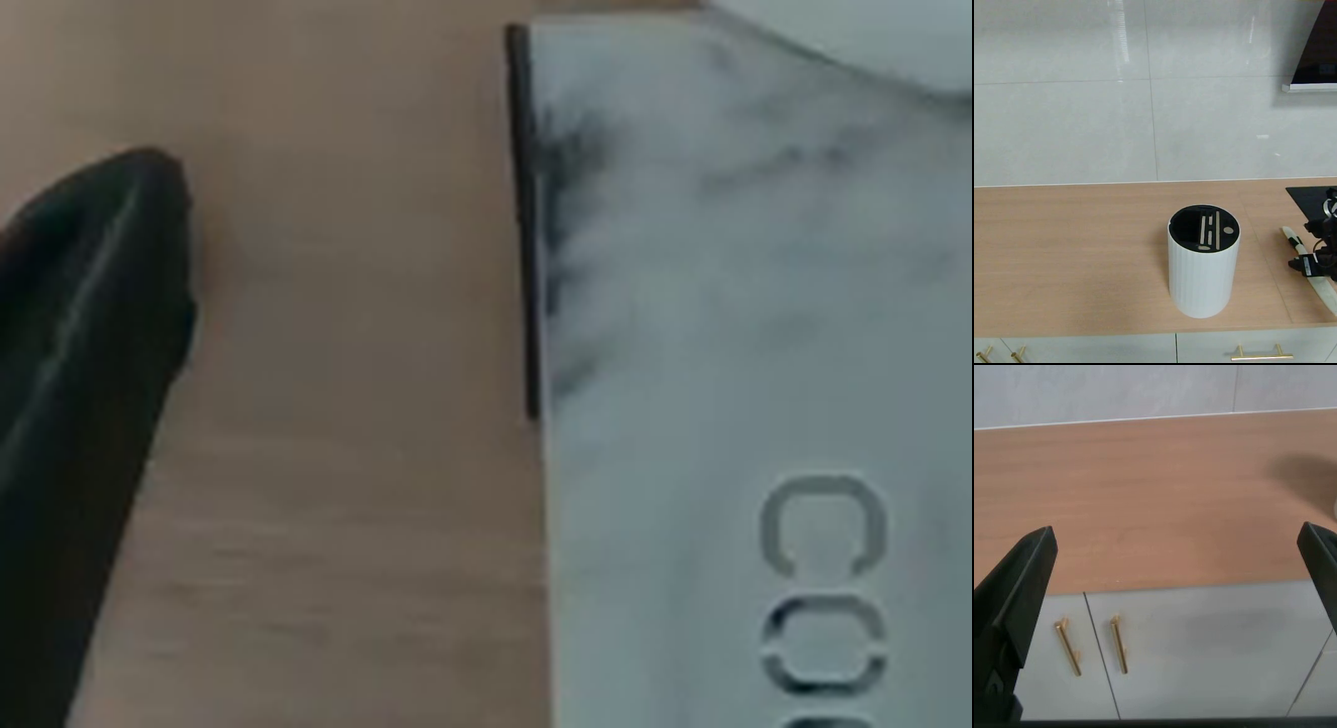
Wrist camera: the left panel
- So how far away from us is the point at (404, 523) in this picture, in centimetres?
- Approximately 14.3 cm.
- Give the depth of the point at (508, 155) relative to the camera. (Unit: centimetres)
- Approximately 13.6 cm.
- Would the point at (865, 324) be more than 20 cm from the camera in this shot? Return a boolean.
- False
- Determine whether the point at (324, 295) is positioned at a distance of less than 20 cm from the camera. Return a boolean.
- True
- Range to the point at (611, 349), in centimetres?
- Approximately 11.7 cm.
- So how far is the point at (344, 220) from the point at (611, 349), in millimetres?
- Approximately 35 mm.
